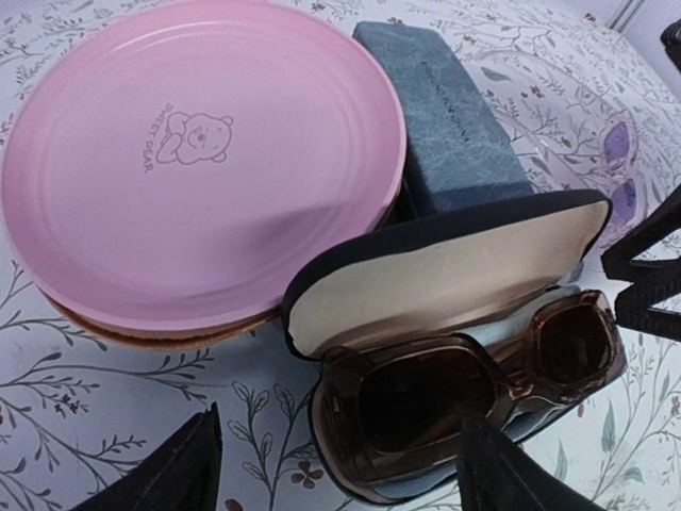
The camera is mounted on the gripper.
[request] How far is the reddish-brown sunglasses at (468, 383) from where the picture was taken, in inches? A rough figure will do. Spell it out.
[reply] five inches
[request] The pale pinkish sunglasses at (618, 145) is how far from the camera, in inches? A rough figure will do. Spell it out.
[reply] nine inches
[request] Give me the depth of the surface at (163, 56). Give it in inches. A rough figure will do. Spell it out.
[reply] seven inches
[request] Determine whether the open black oval case at (447, 266) or the pink plate at (202, 160) is closer to the camera.
[reply] the open black oval case
[request] Camera-to-shut grey-blue rectangular case at (458, 128) range, in inches? A rough figure will do. Spell it out.
[reply] seven inches
[request] Tell me how far it is between the surface at (266, 84) and the shut grey-blue rectangular case at (458, 128). Give it in inches. A rough figure will do. Spell it out.
[reply] four inches
[request] How far into the scene is the surface at (354, 346), counting from the camera, in inches? A rough figure will do. Spell it out.
[reply] five inches
